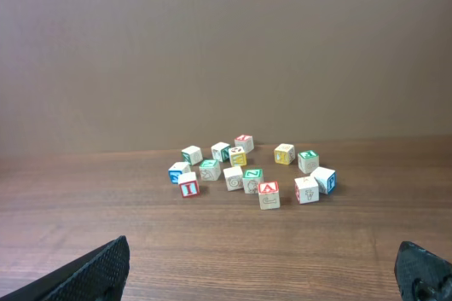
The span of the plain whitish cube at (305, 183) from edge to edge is 3.4 centimeters.
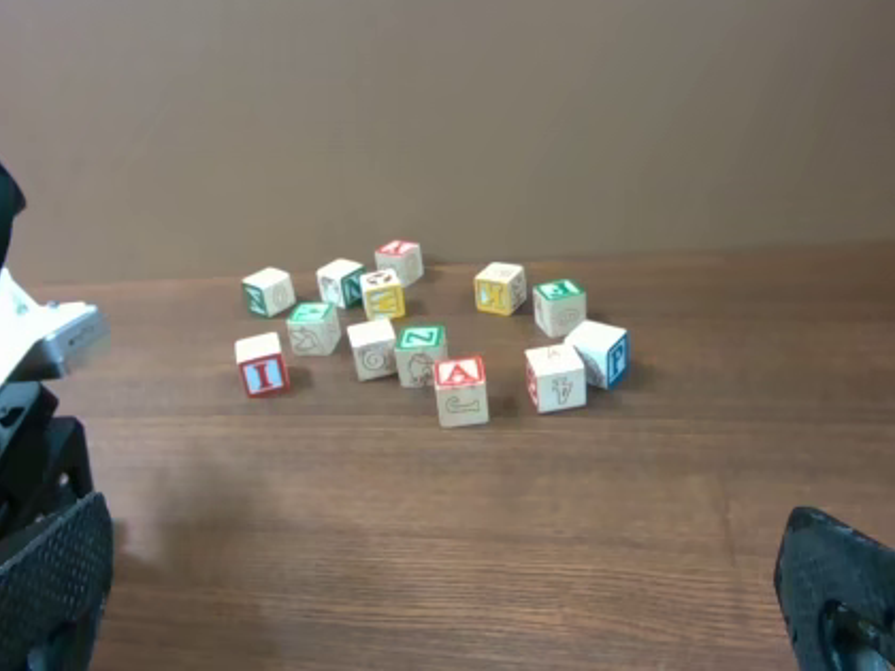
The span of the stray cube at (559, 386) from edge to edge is 3.5 centimeters.
